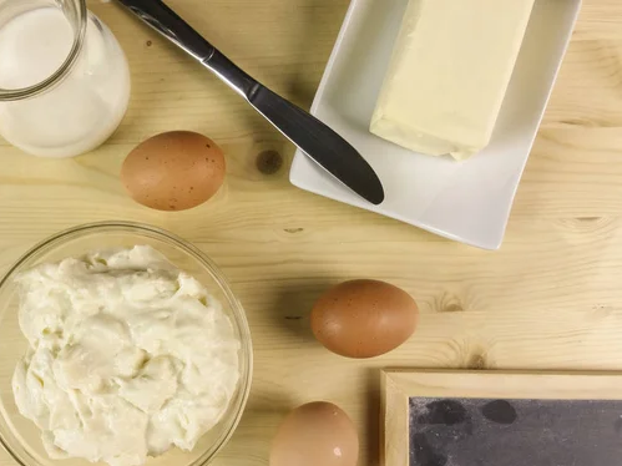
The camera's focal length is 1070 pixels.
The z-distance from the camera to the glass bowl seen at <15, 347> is 57.0 cm.
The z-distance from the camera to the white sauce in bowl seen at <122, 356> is 52.0 cm.
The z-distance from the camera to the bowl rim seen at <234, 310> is 56.7 cm.
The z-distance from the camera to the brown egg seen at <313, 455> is 54.3 cm.
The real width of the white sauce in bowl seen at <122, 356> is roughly 11.2 cm.
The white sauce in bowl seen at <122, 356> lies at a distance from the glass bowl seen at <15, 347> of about 8.0 cm.
